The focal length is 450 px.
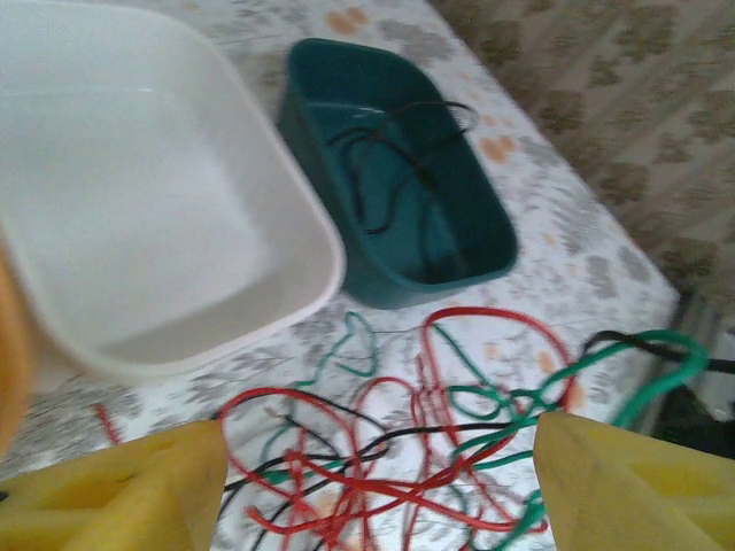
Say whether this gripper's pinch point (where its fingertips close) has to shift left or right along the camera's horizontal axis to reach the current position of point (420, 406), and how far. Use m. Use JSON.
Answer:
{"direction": "right", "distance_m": 0.035}

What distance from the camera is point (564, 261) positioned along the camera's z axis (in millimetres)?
519

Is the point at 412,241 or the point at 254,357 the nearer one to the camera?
the point at 254,357

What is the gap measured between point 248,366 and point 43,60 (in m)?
0.24

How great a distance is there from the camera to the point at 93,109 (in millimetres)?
316

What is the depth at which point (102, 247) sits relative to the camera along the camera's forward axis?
276 mm

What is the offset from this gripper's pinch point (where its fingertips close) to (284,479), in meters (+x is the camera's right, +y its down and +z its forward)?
(-0.054, 0.087, 0.171)

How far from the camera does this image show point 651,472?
7.1 cm

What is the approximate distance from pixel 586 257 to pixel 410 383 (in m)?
0.33

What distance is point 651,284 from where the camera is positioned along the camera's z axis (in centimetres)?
59.4

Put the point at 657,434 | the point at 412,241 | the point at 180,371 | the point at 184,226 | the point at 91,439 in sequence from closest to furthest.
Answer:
the point at 180,371
the point at 91,439
the point at 184,226
the point at 412,241
the point at 657,434

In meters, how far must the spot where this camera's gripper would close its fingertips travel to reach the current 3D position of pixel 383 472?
0.23

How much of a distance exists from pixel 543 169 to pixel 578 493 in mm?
588

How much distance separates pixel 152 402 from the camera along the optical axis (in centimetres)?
25.4

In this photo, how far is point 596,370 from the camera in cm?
45.5

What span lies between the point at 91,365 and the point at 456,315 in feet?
0.92

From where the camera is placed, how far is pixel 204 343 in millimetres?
283

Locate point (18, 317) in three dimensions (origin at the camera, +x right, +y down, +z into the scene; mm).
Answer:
(-148, 17, 186)

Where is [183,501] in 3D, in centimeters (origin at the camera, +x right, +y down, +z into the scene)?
(-3.2, 3.8, 7.6)

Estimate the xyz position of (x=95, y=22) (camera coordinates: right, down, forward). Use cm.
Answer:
(-18.2, -16.8, 29.3)

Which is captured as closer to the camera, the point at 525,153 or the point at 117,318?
the point at 117,318

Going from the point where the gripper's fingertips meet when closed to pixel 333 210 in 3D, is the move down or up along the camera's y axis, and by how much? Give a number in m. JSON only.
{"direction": "up", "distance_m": 0.082}

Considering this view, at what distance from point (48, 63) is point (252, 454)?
0.29 m

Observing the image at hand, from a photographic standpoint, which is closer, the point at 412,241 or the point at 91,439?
the point at 91,439

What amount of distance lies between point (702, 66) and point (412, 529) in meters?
0.62

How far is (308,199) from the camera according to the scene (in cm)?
29.4

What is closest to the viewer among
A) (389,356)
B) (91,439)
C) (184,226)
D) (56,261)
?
(91,439)
